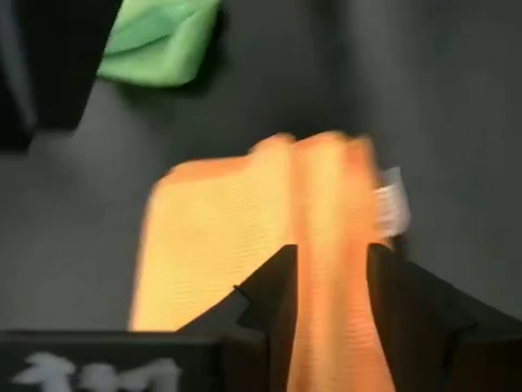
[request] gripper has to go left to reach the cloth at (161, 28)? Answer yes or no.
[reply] Yes.
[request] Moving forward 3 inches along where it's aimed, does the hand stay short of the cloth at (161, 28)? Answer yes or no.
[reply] Yes.
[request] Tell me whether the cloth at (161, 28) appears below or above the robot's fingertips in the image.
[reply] Above.
